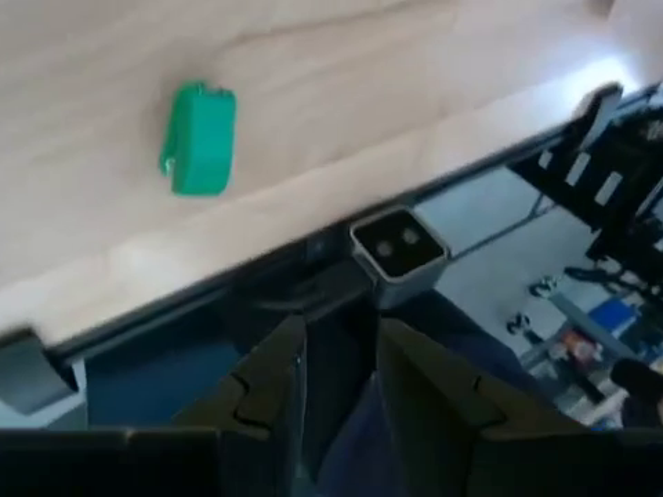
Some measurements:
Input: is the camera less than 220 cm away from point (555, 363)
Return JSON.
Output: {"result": false}
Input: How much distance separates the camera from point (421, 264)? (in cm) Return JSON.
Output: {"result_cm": 24.5}
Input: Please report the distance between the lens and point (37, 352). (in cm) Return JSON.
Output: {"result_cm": 18.5}
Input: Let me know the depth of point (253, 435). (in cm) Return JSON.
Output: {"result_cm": 5.0}
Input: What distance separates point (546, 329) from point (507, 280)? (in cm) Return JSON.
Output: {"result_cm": 86.9}
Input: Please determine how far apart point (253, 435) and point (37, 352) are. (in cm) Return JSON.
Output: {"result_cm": 18.3}
